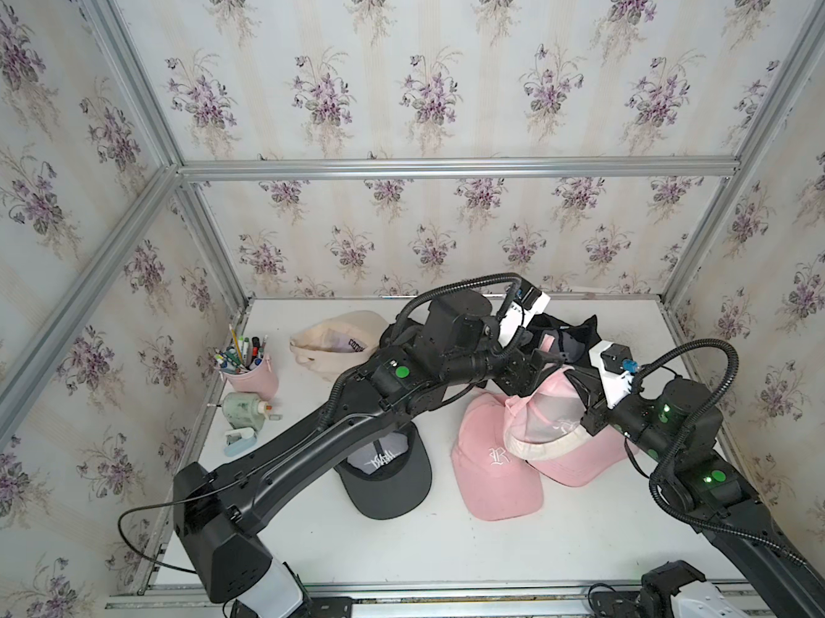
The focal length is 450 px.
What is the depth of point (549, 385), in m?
0.744
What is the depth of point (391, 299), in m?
1.279
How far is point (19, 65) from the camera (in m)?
0.625
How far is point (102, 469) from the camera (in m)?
0.775
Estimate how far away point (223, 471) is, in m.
0.431
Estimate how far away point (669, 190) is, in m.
1.048
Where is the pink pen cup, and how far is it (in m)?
(244, 363), 0.990 m
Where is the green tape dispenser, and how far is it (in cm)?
(244, 411), 92.5 cm
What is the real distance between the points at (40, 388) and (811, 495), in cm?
125.2
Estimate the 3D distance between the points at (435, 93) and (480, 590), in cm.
93.7
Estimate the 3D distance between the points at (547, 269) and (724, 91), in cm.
53.2
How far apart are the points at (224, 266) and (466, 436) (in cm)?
75.9
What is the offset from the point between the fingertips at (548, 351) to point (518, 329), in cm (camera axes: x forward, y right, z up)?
0.1, -4.5, 3.4
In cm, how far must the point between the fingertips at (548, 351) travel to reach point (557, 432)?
20.5
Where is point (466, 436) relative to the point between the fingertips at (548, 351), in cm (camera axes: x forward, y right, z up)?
24.2, -10.9, -17.7
